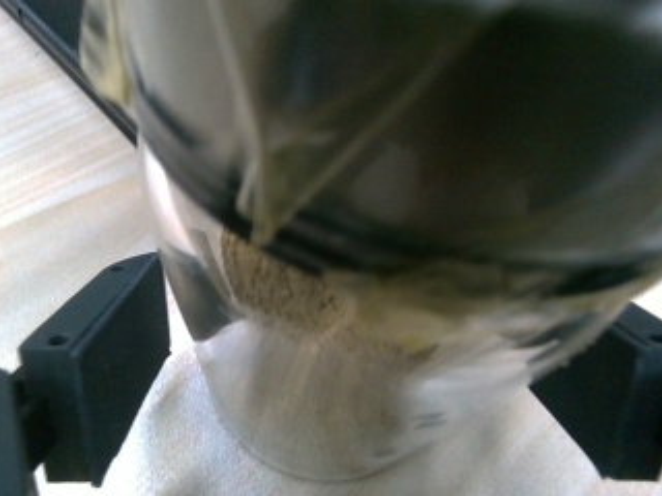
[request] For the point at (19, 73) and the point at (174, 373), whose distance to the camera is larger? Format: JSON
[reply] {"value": "point at (19, 73)"}
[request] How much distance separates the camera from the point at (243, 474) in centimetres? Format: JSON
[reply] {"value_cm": 12.8}
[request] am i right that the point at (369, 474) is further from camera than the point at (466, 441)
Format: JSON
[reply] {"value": false}
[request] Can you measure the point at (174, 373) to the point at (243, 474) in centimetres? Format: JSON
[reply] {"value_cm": 4.1}
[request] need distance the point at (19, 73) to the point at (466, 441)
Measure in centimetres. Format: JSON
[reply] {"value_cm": 25.5}
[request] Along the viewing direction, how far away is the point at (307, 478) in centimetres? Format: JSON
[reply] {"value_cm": 12.0}
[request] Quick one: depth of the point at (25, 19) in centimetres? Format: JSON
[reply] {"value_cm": 20.8}
